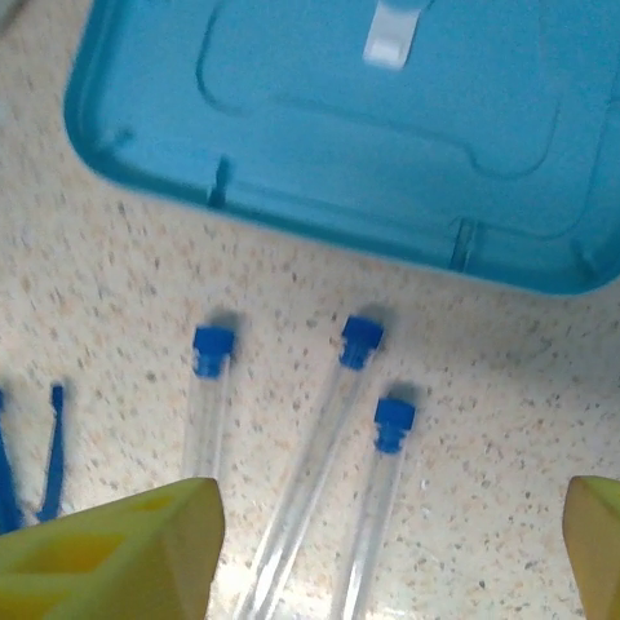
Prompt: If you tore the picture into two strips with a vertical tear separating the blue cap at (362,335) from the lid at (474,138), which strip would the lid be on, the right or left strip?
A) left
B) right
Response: B

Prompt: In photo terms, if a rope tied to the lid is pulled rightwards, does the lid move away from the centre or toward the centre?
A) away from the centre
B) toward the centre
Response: A

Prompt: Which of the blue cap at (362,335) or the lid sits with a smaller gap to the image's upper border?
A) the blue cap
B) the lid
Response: B

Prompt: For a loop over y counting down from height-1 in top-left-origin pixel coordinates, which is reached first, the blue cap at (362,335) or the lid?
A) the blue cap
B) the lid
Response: A

